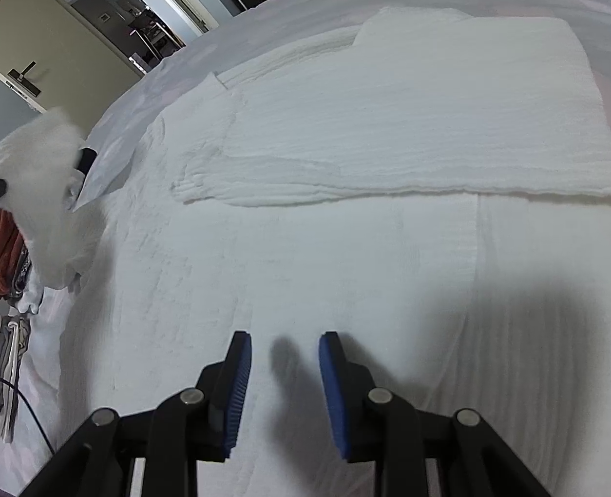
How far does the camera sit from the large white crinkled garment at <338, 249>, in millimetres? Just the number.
151
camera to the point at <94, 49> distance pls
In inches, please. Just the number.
47.2
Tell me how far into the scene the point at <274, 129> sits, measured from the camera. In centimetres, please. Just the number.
22.9
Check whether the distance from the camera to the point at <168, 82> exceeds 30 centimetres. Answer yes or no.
yes
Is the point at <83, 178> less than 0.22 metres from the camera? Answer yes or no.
no
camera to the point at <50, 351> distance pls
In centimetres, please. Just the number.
27.0
